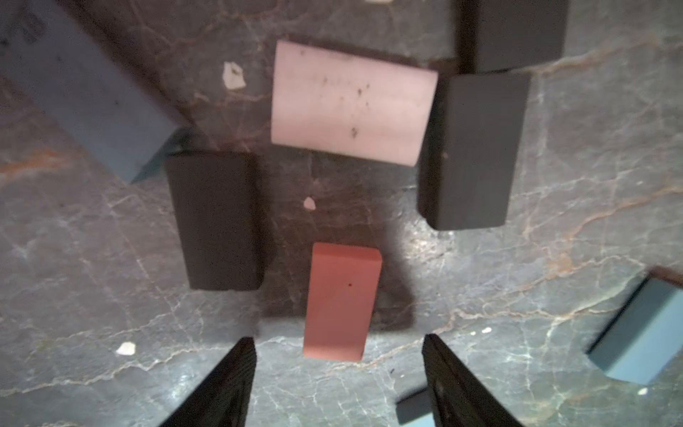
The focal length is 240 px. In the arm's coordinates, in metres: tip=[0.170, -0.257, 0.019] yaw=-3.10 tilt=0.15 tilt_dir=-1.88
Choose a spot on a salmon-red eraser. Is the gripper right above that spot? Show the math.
Salmon-red eraser: at (342, 301)
Going straight down, the gripper lands at: (339, 347)
Offset right in the image: about 0.002 m
Offset up in the image: about 0.020 m
Image right, in the arm's axes = (cos(yaw), sin(yaw)) = (cos(-3.10), sin(-3.10)) = (-0.999, -0.042)
Image up, in the arm's axes = (-sin(yaw), cos(yaw)) = (0.042, -0.999)
Move = offset right * image right + offset up * image up = 0.002 * (-0.999, -0.042) + 0.020 * (0.042, -0.999) = (-0.001, -0.020) m
Target = tip + move = (0.170, -0.257) + (-0.001, -0.020) = (0.169, -0.277) m
Distance to move = sqrt((-0.001)^2 + (-0.020)^2) = 0.02002 m
Lined up (within 0.02 m)? 0.02002 >= 0.02, so no
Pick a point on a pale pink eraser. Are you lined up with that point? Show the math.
Pale pink eraser: at (350, 104)
Going straight down, the gripper lands at: (339, 347)
Offset right in the image: about 0.004 m
Offset up in the image: about 0.083 m
Image right, in the arm's axes = (cos(yaw), sin(yaw)) = (cos(-3.10), sin(-3.10)) = (-0.999, -0.042)
Image up, in the arm's axes = (-sin(yaw), cos(yaw)) = (0.042, -0.999)
Move = offset right * image right + offset up * image up = 0.004 * (-0.999, -0.042) + 0.083 * (0.042, -0.999) = (-0.001, -0.083) m
Target = tip + move = (0.170, -0.257) + (-0.001, -0.083) = (0.169, -0.340) m
Distance to move = sqrt((-0.001)^2 + (-0.083)^2) = 0.083 m
Lined up (within 0.02 m)? 0.083 >= 0.02, so no
